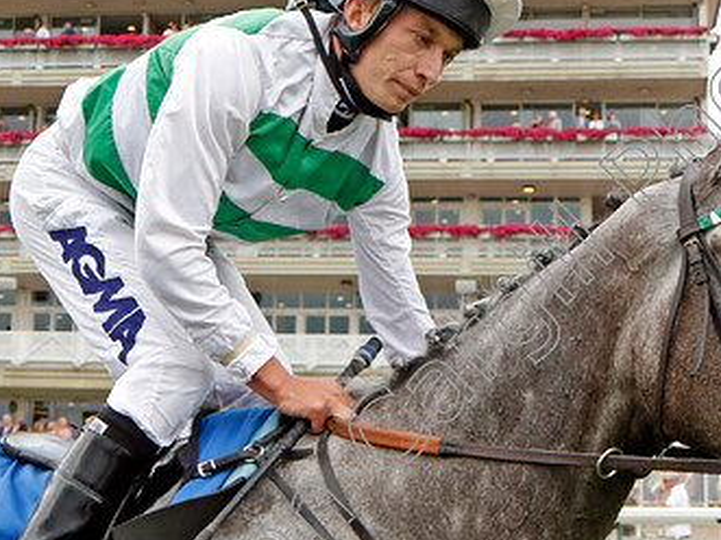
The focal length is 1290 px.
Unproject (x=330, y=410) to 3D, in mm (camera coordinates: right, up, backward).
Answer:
(-65, -301, -2798)

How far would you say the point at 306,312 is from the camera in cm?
3600

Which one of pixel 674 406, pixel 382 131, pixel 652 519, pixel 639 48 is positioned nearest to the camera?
pixel 674 406

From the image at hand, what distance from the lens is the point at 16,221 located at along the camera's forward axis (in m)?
3.50

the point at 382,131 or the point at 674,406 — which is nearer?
the point at 674,406

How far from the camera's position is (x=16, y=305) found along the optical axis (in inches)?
1465

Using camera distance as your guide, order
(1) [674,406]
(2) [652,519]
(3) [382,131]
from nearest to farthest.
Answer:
(1) [674,406]
(3) [382,131]
(2) [652,519]

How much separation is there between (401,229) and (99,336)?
2.66 ft

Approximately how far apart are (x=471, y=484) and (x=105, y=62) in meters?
35.7

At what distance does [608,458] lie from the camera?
260 cm

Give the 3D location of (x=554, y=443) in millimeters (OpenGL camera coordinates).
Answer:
(400, -356, -2677)

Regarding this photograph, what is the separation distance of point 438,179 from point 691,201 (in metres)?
32.8

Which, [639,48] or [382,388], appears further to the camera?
[639,48]

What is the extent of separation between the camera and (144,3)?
38.3m

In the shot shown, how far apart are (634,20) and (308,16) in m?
35.7

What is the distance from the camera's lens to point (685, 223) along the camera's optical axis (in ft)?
8.55

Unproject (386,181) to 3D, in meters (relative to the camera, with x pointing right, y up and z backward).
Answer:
(0.07, 0.22, -3.23)

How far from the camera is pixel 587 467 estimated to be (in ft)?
8.66

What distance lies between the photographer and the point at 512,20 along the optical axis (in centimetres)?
299

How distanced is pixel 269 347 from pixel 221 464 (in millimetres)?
275

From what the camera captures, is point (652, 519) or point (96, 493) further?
point (652, 519)

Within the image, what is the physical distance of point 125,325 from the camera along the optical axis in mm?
3130

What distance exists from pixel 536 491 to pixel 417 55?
38.1 inches
